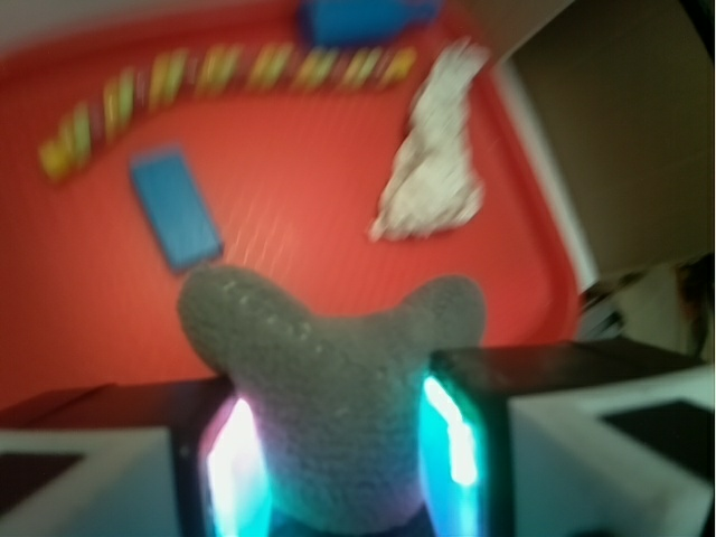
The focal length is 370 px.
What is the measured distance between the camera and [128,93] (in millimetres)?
183

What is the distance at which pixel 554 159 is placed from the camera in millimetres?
271

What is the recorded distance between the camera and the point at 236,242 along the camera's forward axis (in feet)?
0.65

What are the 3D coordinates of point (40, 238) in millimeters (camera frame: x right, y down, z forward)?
(-146, -17, 169)

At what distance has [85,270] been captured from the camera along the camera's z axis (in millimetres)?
176

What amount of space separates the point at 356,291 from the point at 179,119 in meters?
0.14

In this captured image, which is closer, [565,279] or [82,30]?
[82,30]

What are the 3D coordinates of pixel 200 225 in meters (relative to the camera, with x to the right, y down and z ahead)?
(-0.069, -0.024, 0.183)

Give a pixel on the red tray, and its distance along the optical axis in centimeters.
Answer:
(302, 256), 21.1 centimeters

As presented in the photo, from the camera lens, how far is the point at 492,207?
10.05 inches

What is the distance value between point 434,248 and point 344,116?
0.10 m

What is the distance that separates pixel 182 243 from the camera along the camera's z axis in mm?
180

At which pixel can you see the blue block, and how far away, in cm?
[173,208], 17.9 cm

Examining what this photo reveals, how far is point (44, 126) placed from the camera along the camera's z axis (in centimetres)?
17.2

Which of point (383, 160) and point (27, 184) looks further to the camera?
point (383, 160)

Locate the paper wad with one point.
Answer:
(435,158)

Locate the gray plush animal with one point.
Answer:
(337, 380)

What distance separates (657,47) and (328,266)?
24.9 centimetres

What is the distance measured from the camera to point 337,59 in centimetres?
22.1

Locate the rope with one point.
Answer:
(224,84)

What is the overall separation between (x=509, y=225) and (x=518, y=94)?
0.335ft

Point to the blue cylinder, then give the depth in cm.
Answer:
(358, 19), 21.4 cm
